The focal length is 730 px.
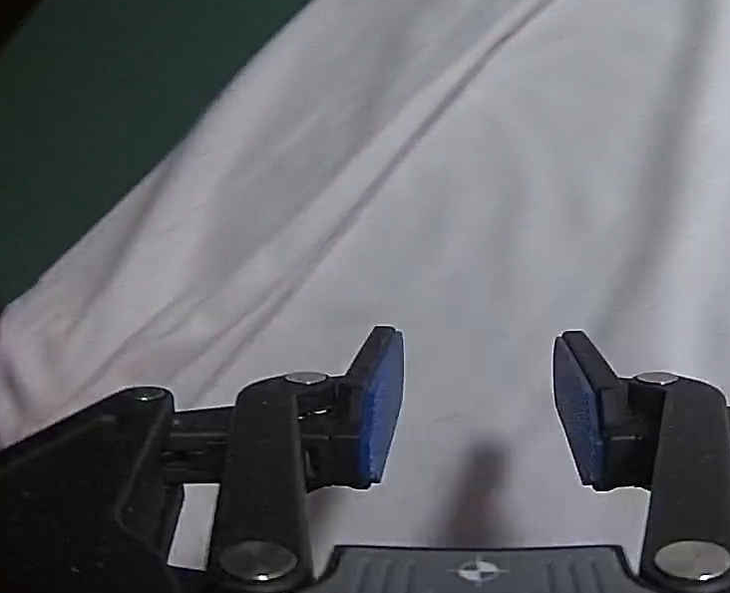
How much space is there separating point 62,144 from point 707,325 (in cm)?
35.2

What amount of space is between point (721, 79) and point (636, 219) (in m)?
0.059

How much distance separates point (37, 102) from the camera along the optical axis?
0.432 metres

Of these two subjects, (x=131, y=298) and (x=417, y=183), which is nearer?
(x=417, y=183)

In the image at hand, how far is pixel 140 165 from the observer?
353mm

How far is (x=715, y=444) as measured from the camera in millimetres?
76

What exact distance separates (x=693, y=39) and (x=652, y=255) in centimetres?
8.4

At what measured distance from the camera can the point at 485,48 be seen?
271 millimetres

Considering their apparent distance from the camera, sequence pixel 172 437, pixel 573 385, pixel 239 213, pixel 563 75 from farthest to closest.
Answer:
pixel 239 213 > pixel 563 75 > pixel 573 385 > pixel 172 437

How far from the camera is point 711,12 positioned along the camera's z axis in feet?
0.747

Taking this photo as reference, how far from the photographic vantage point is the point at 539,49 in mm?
261

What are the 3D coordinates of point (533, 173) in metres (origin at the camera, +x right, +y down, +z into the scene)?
(0.057, -0.041, 0.244)

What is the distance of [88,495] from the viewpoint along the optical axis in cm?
7.3

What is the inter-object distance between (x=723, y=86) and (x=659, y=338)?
89mm

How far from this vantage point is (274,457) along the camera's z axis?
0.271 ft

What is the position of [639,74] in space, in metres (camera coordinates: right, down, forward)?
(0.095, -0.076, 0.236)

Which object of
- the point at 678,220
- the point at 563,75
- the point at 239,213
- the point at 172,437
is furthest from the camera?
the point at 239,213

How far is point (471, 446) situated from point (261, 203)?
0.440 feet

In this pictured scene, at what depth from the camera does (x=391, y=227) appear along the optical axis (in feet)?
0.867

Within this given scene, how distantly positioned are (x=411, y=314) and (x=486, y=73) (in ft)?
0.317

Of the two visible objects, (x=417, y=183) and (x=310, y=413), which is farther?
(x=417, y=183)

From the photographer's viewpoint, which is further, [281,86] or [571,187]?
[281,86]

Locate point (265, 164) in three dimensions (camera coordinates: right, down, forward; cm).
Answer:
(-4.2, -5.4, 30.4)
